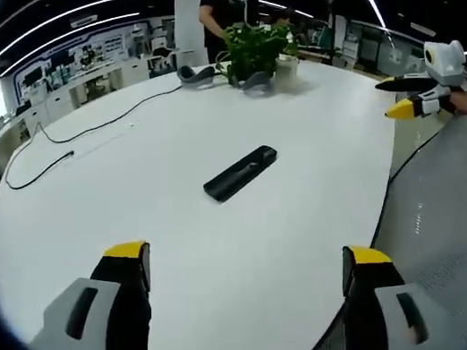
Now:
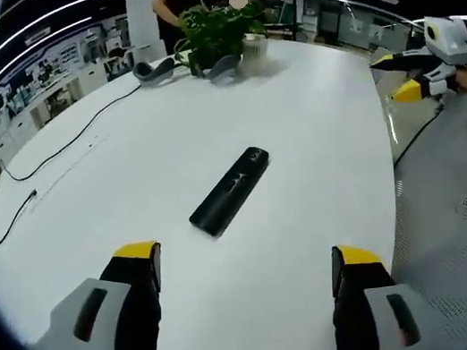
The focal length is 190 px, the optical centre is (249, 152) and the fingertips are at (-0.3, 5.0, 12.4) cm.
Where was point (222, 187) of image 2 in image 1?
[234, 169]
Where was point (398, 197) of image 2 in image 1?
[387, 203]
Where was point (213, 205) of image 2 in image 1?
[224, 180]
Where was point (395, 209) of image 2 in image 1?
[380, 213]
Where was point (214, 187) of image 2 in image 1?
[227, 169]
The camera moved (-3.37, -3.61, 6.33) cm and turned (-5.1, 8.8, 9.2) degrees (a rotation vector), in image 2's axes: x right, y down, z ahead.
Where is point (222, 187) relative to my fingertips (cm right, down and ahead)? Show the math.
Same point in image 1: (234, 169)
Lens distortion: small
Corrected for the turn = (234, 169) rotated by (5.1, -8.8, -9.2) degrees = (206, 157)
Parallax in y = 157 - 187 = -30 px
Pixels from centre = 157 - 152 = 5 px
Depth = (focal length · move down - pixels from centre · move ahead) / parallax = (190 · (-3.61) - 5 · 6.33) / (-30) = (-685.9 - 31.65) / (-30) = -717.55 / (-30) = 23.9 cm
Right of the camera = (x - centre x) · depth / focal length = (222 - 249) · 23.9 / 190 = -3.4 cm
Down from the camera = (y - centre y) · depth / focal length = (187 - 152) · 23.9 / 190 = 4.4 cm
Offset = (right, down, depth) - fingertips = (-3.4, 4.4, 23.9) - (-0.3, 5.0, 12.4) = (-3.1, -0.6, 11.5) cm
Between the fingers? no
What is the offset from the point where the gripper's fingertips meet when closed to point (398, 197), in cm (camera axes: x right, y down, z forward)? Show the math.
Same point in image 1: (387, 203)
Lens distortion: too large to triangulate
Depth by eye ≈ 22.8 cm
Right of the camera ≈ 23.8 cm
Down from the camera ≈ 7.2 cm
Offset = (right, down, depth) - fingertips = (23.8, 7.2, 22.8) - (-0.3, 5.0, 12.4) = (24.1, 2.2, 10.4) cm
Between the fingers? no
